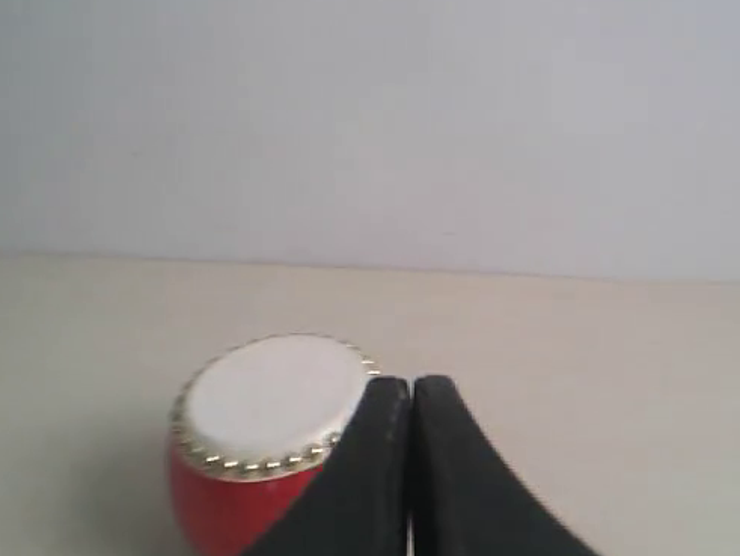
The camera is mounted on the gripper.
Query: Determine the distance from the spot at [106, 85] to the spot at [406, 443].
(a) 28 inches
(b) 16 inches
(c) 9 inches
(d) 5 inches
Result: (a)
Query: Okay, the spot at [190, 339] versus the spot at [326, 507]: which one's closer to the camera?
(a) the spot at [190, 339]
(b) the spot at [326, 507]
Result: (b)
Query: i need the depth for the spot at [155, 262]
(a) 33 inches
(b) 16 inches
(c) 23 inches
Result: (a)
